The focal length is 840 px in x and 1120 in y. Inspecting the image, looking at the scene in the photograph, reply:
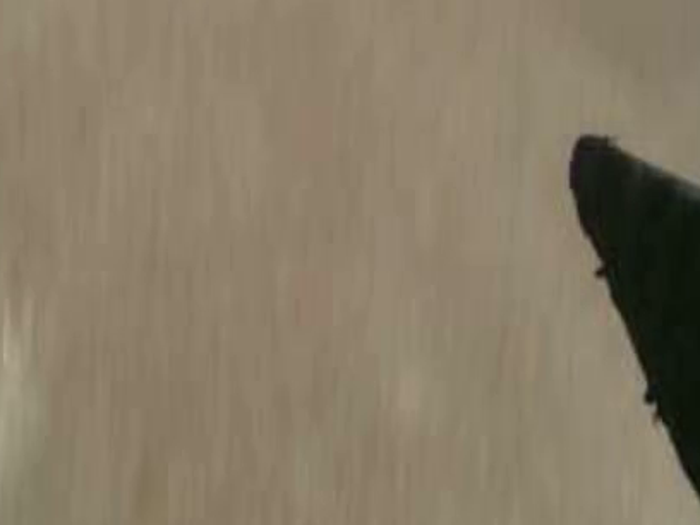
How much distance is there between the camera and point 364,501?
37.2 cm

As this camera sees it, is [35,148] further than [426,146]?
No

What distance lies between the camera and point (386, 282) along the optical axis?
440 mm

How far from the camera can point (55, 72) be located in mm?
399

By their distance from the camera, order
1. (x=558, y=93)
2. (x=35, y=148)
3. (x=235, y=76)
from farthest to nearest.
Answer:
1. (x=558, y=93)
2. (x=235, y=76)
3. (x=35, y=148)

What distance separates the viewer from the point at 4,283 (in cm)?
33.2

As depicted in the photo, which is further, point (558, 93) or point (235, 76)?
point (558, 93)

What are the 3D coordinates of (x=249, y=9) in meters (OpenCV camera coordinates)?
(-0.060, -0.113, 0.494)

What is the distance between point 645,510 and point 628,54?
1.018 feet

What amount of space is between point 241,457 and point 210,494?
0.065 feet

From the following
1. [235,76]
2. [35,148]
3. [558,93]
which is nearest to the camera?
[35,148]

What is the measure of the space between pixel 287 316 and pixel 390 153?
124mm

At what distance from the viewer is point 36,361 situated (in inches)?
12.78

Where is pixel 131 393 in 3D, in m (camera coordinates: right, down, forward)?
(-0.090, 0.041, 0.339)

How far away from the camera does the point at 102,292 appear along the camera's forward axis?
354 mm

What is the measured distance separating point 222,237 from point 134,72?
0.282ft

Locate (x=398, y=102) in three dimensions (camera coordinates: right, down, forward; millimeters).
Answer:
(27, -73, 515)

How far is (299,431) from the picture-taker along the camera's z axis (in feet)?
1.22

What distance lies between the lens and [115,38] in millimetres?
429

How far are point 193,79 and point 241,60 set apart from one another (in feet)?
0.12

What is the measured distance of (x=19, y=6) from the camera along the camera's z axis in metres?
0.41

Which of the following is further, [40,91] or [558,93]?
[558,93]

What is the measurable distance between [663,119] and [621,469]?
257 millimetres
